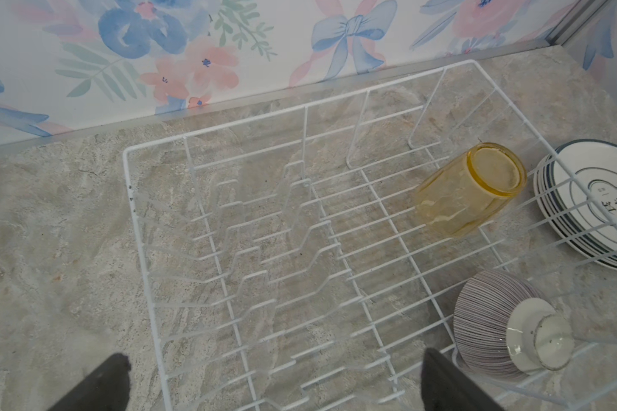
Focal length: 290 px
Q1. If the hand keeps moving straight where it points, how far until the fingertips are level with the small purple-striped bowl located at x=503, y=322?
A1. 13.9 centimeters

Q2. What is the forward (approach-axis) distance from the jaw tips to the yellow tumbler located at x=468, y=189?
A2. 21.7 centimeters

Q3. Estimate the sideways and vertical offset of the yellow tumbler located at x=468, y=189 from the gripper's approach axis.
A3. 21.9 centimeters right / 3.6 centimeters down

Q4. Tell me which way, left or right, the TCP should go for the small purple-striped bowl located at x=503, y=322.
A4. Right

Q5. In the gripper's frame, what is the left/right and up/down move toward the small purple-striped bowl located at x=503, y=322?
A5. 23.5 centimeters right / 13.5 centimeters down

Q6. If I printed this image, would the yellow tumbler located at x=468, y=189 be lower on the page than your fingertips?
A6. No

